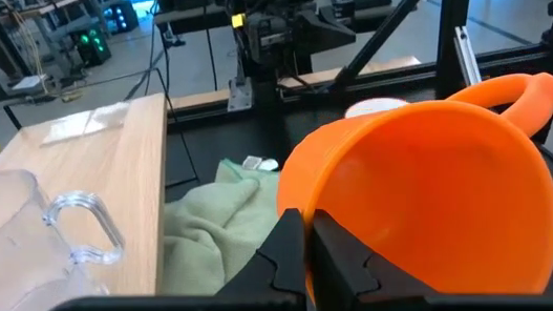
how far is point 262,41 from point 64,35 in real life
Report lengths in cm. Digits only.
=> 491
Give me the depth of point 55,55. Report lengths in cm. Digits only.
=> 414
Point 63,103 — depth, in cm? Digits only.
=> 351
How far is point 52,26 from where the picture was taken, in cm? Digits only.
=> 428
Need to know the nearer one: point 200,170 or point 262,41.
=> point 262,41
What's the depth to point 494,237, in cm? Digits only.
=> 12
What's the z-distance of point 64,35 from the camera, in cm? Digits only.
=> 432
